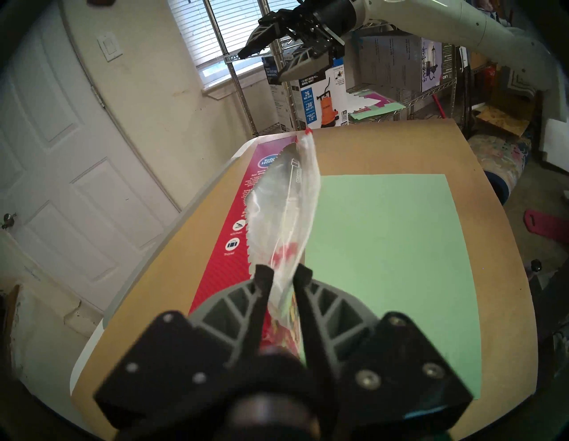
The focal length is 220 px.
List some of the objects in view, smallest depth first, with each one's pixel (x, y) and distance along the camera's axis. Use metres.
- green paper sheet: [396, 242]; 0.231 m
- metal wire shelf: [287, 43]; 0.586 m
- white light switch: [108, 43]; 0.622 m
- green paper sheet: [374, 110]; 0.857 m
- window blind: [236, 19]; 0.892 m
- gray cardboard box: [397, 59]; 1.022 m
- metal wire shelf: [406, 102]; 1.097 m

